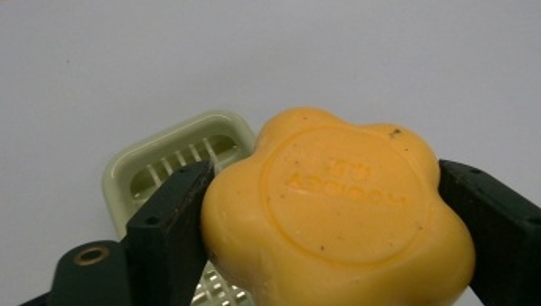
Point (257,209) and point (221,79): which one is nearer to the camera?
point (257,209)

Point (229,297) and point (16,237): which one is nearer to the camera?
point (229,297)

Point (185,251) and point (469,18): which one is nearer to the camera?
point (185,251)

